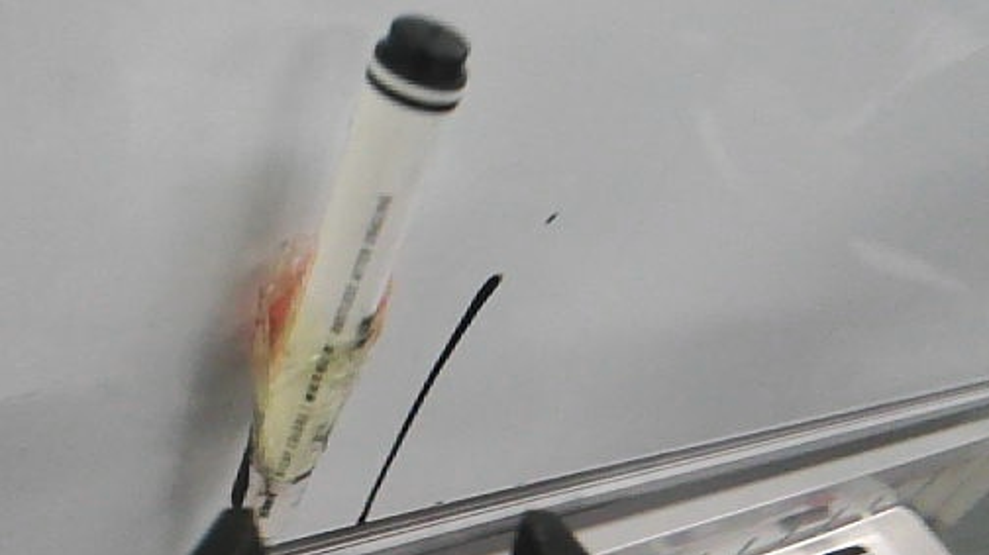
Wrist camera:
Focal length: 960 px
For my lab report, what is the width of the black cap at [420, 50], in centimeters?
1.3

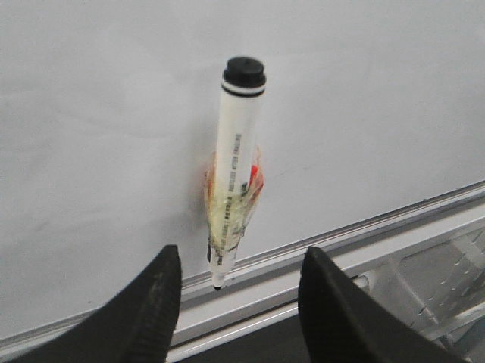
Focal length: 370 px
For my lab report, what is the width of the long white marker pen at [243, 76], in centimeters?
1.6

